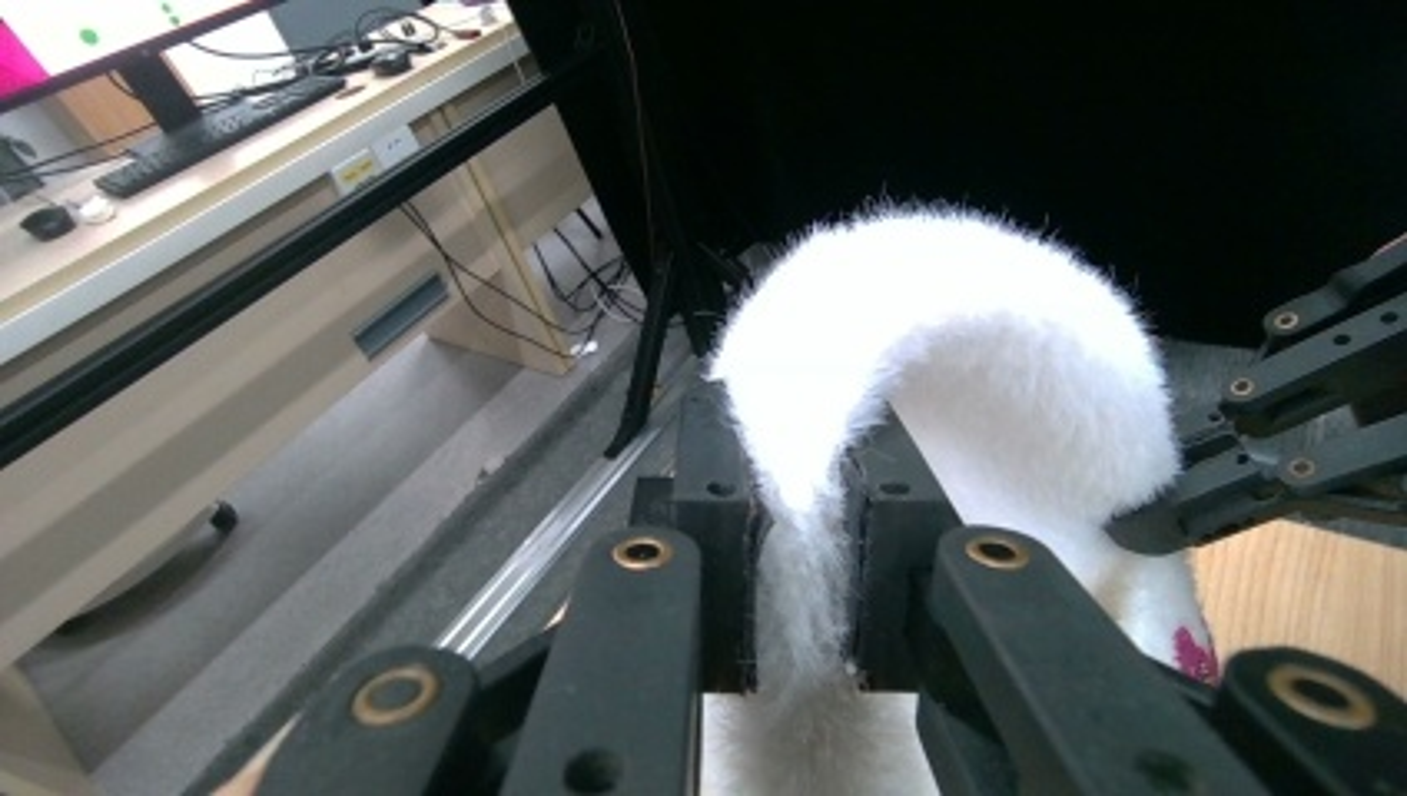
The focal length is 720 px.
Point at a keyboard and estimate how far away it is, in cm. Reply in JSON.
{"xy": [164, 157], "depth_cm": 119.3}
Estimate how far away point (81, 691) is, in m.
1.377
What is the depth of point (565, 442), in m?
1.546
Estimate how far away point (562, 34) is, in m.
1.169
